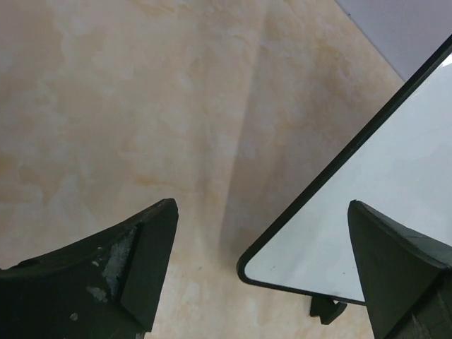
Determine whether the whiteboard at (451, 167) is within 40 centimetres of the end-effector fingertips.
yep

